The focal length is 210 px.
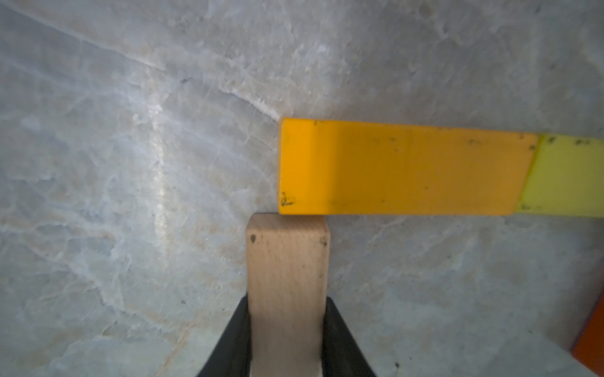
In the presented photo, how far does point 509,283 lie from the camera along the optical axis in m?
0.112

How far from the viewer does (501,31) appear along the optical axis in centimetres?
7.7

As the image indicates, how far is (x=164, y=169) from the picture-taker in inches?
3.02

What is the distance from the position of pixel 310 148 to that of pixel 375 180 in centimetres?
2.5

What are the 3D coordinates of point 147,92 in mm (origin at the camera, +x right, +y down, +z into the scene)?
(-47, -30, 70)

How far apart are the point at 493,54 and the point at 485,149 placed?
0.036 m

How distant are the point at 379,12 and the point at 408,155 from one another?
0.150 feet

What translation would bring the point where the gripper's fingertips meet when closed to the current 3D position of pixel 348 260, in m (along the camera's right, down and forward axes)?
(0.026, -0.020, 0.001)

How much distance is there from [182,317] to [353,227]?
84mm

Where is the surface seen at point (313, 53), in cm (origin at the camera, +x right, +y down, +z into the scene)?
(0.9, -4.3, 7.2)

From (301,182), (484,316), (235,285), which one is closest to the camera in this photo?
(301,182)

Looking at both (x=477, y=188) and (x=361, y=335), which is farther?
(x=361, y=335)

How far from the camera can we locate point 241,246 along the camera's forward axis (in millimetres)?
88

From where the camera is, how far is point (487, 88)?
82 mm

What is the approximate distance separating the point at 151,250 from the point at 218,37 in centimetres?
7.8

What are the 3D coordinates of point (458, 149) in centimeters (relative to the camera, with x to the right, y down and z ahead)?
(5.8, -1.3, 7.2)

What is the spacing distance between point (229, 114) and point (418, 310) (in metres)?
0.127

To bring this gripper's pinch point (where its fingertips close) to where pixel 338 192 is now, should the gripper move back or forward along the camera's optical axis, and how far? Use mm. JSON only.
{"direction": "back", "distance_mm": 24}

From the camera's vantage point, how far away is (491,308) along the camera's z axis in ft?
0.379

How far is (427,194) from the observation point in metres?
0.075

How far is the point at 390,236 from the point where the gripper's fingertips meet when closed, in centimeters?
5.5

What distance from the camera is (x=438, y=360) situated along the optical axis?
0.401 feet

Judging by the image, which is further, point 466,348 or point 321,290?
point 466,348

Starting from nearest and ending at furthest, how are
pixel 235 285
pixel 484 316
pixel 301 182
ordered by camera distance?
1. pixel 301 182
2. pixel 235 285
3. pixel 484 316

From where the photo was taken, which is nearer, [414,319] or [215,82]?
[215,82]

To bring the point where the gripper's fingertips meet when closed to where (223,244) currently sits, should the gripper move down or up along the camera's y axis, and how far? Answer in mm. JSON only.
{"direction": "up", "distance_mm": 29}

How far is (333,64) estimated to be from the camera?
7.4 cm
